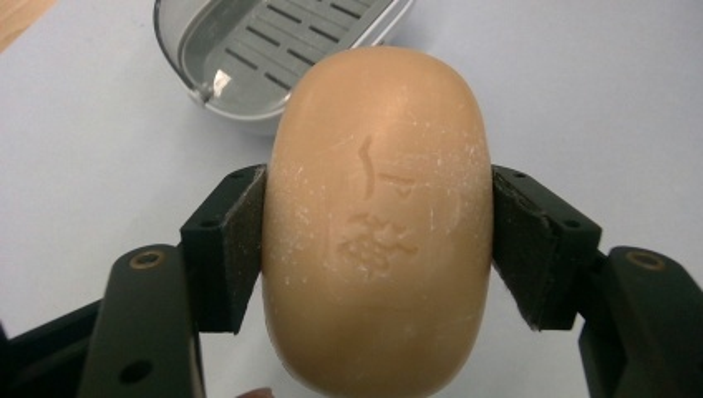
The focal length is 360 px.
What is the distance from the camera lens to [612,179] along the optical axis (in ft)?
0.65

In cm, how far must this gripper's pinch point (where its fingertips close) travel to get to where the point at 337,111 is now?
2.9

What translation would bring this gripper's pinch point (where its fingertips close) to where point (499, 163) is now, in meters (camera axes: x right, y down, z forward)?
(0.077, -0.015, 0.091)

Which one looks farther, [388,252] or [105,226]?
[105,226]

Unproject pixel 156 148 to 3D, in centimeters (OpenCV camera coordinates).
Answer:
(-11.1, -2.9, 20.3)

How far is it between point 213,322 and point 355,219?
0.04m

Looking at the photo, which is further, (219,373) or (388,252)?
(219,373)

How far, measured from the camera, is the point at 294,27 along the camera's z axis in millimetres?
177

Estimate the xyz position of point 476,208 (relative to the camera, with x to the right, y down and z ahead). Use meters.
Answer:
(0.030, 0.002, 0.085)

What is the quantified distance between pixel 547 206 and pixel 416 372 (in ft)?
0.15

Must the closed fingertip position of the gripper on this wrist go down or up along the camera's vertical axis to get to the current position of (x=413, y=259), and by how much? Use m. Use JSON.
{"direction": "down", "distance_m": 0.017}

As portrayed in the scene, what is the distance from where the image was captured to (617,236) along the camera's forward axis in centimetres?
19.1

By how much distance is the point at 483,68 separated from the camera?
210mm

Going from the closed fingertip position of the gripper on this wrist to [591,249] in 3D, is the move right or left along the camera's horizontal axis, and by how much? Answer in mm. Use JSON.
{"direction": "right", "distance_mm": 43}

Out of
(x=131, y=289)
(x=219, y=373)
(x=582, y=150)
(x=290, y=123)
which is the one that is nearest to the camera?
(x=131, y=289)

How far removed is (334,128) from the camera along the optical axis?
8.3 centimetres

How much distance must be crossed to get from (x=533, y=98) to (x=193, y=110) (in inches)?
7.73

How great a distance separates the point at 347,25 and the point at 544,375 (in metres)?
0.20

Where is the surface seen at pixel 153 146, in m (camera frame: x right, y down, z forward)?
(-0.113, -0.030, 0.203)

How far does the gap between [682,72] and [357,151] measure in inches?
9.39

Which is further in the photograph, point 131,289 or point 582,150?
point 582,150

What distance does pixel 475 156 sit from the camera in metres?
0.09

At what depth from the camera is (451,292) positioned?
0.257ft

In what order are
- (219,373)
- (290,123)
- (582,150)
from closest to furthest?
(290,123) < (219,373) < (582,150)

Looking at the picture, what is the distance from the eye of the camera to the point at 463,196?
0.08m

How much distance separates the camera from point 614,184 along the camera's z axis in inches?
7.73

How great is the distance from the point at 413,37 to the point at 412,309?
7.33 inches
